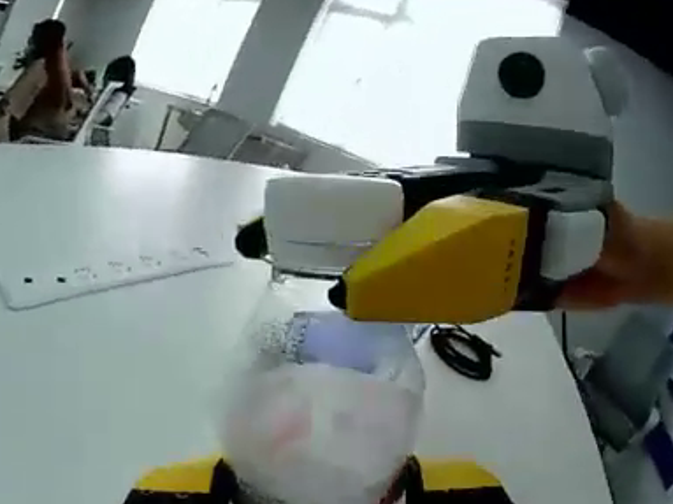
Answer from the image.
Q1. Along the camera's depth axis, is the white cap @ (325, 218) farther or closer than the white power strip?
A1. Closer

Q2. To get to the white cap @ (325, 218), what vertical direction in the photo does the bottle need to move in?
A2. Up

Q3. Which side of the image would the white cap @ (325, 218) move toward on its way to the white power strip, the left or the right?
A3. Left

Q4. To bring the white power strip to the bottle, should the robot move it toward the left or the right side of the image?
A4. Right

